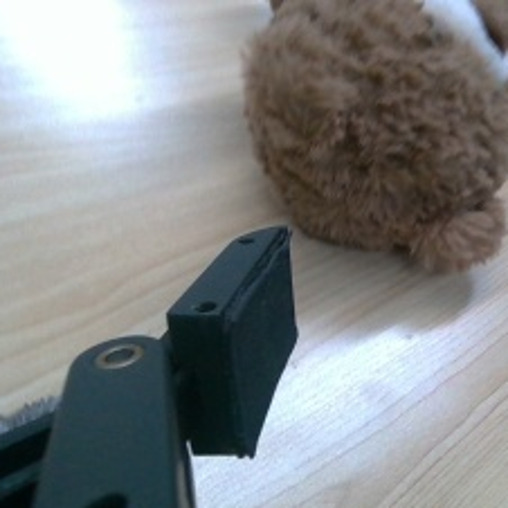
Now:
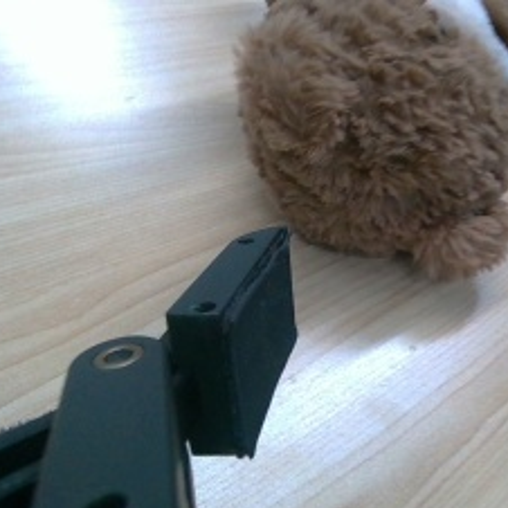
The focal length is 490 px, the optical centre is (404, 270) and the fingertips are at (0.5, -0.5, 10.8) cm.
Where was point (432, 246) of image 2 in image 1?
[428, 240]
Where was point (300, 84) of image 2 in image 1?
[303, 86]
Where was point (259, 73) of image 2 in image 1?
[264, 75]
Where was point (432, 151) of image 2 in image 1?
[427, 149]
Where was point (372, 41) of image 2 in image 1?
[370, 45]
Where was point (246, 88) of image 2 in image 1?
[251, 89]
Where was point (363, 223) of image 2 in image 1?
[361, 218]
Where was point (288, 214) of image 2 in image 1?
[291, 209]
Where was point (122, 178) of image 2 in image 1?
[133, 174]
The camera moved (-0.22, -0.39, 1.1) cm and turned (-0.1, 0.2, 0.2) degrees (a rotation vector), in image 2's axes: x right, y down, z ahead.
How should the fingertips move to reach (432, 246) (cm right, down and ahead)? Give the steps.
Match in image 1: (428, 240)
Lens distortion: small
Corrected for the turn = (428, 240) rotated by (0.1, -0.2, -0.2) degrees = (426, 239)
Parallax in y = 239 - 246 = -7 px, too small to triangulate
Estimated depth ≈ 22.7 cm
Right of the camera = (x - centre x) * depth / focal length = (432 - 404) * 22.7 / 490 = 1.3 cm
Down from the camera = (y - centre y) * depth / focal length = (246 - 270) * 22.7 / 490 = -1.1 cm
From the fingertips = (right, down, depth) - fingertips = (1.3, -1.1, 22.7) - (0.5, -0.5, 10.8) = (0.8, -0.6, 11.9) cm
Would closing now pinch that exact spot? no
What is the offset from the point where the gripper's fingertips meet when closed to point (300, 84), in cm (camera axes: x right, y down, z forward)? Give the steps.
Match in image 1: (303, 86)
Lens distortion: small
Corrected for the turn = (303, 86) rotated by (0.1, -0.2, -0.2) degrees = (301, 85)
Parallax in x = 301 - 300 = 1 px, too small to triangulate
Estimated depth ≈ 18.8 cm
Right of the camera = (x - centre x) * depth / focal length = (300 - 404) * 18.8 / 490 = -4.0 cm
Down from the camera = (y - centre y) * depth / focal length = (84 - 270) * 18.8 / 490 = -7.1 cm
From the fingertips = (right, down, depth) - fingertips = (-4.0, -7.1, 18.8) - (0.5, -0.5, 10.8) = (-4.5, -6.6, 8.0) cm
Would closing now pinch that exact spot? no
